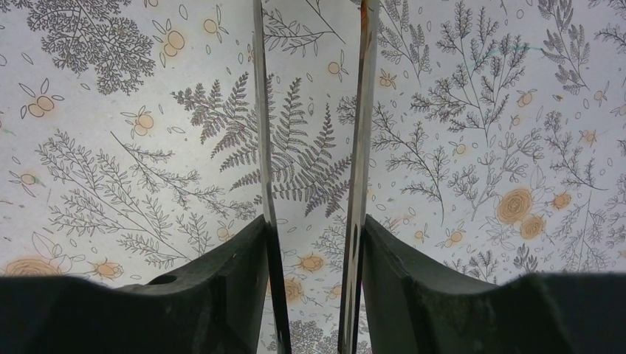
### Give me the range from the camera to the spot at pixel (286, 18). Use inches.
8.5

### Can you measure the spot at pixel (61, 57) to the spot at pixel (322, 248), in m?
0.239

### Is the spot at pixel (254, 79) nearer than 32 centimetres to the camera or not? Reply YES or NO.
YES

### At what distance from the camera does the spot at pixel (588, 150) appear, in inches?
12.1

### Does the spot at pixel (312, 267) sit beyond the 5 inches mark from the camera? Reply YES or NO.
YES

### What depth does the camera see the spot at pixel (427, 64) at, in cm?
24.5

